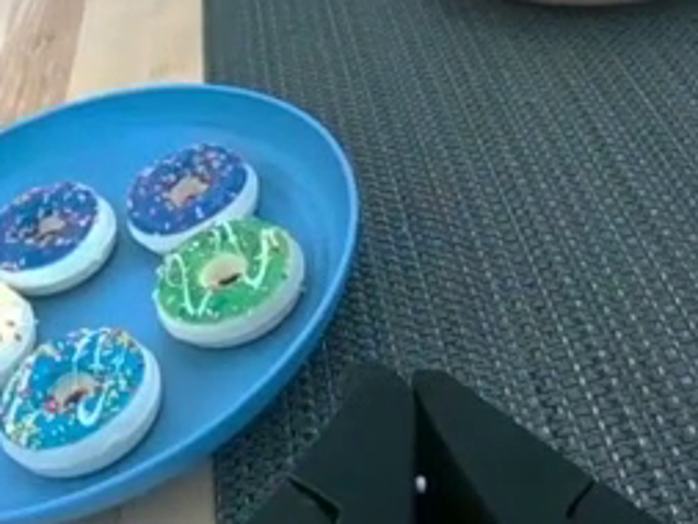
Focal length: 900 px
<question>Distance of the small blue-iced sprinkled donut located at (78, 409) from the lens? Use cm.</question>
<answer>approx. 25.7 cm</answer>
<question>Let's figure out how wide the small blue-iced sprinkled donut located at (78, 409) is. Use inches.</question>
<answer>approx. 1.9 in</answer>
